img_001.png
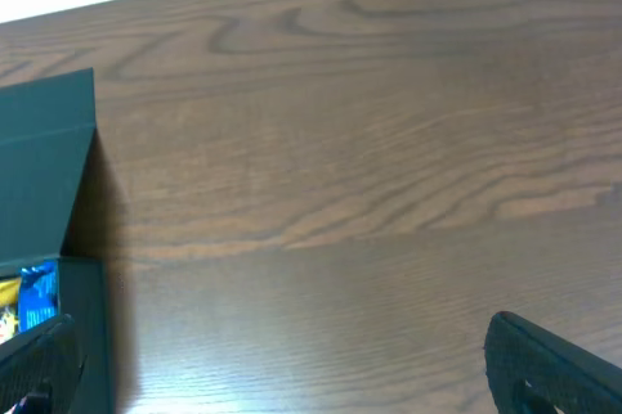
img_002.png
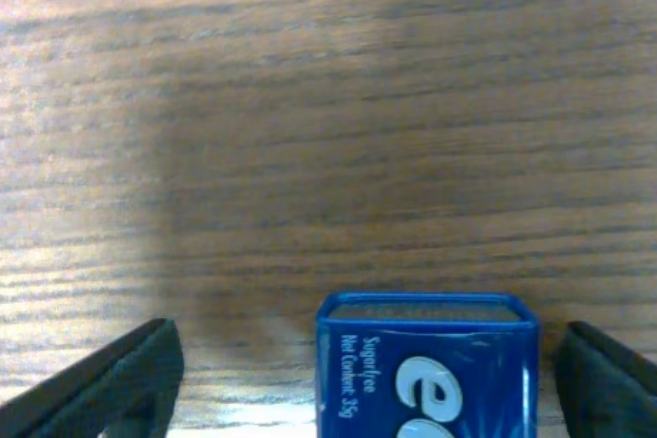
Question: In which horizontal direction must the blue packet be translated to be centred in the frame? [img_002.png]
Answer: left

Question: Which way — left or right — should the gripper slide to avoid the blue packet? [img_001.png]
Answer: right

